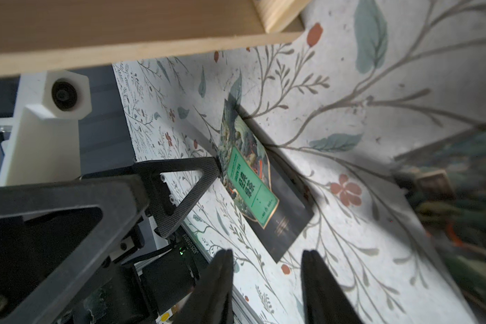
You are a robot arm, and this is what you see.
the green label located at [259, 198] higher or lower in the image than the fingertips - higher
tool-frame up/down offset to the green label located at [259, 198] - 2 centimetres down
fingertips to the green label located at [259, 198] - 6 centimetres
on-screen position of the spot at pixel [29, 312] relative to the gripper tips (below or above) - below
